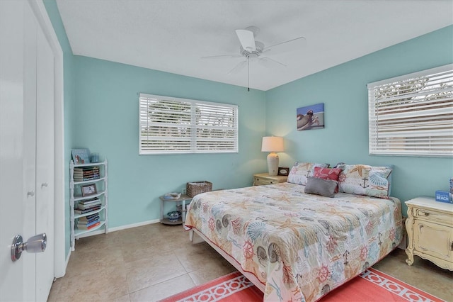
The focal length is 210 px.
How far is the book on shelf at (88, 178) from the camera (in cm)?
283.8
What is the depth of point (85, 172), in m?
2.883
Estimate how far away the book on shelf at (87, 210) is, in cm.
286.5
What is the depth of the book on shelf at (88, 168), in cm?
299.2
